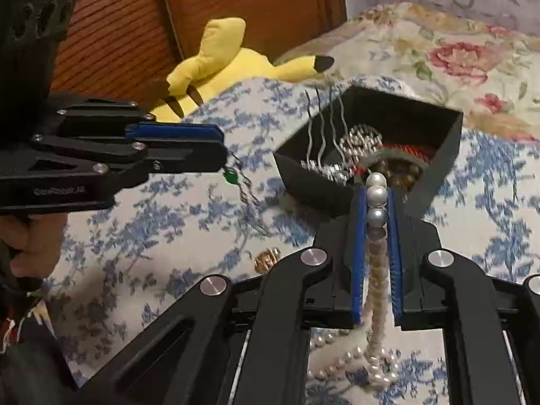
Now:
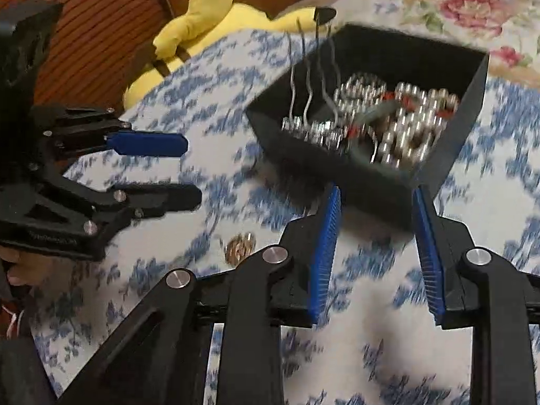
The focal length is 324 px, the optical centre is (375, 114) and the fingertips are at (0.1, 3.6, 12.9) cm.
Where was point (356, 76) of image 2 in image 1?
[357, 127]
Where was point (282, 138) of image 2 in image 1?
[301, 175]
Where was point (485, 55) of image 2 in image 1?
[460, 113]
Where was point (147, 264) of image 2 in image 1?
[183, 273]
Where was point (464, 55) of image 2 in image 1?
[443, 113]
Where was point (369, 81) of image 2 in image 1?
[368, 132]
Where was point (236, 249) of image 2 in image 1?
[265, 260]
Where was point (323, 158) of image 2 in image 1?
[335, 191]
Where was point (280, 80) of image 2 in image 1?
[300, 131]
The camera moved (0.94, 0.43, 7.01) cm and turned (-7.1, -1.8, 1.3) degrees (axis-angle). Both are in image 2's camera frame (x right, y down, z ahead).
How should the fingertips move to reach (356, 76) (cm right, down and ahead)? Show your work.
Match in image 1: (357, 127)
Lens distortion: too large to triangulate
Estimated depth ≈ 30.1 cm
Right of the camera = (x - centre x) × depth / focal length = (356 - 375) × 30.1 / 324 = -1.8 cm
Down from the camera = (y - centre y) × depth / focal length = (76 - 114) × 30.1 / 324 = -3.5 cm
From the fingertips = (right, down, depth) - fingertips = (-1.8, -3.5, 30.1) - (0.1, 3.6, 12.9) = (-1.9, -7.1, 17.2) cm
Would the fingertips close on that exact spot? no
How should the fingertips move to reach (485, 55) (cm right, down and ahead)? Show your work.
Match in image 1: (460, 113)
Lens distortion: too large to triangulate
Estimated depth ≈ 21.8 cm
Right of the camera ≈ 7.8 cm
Down from the camera ≈ -4.2 cm
From the fingertips = (right, down, depth) - fingertips = (7.8, -4.2, 21.8) - (0.1, 3.6, 12.9) = (7.7, -7.8, 8.9) cm
Would the fingertips close on that exact spot? no
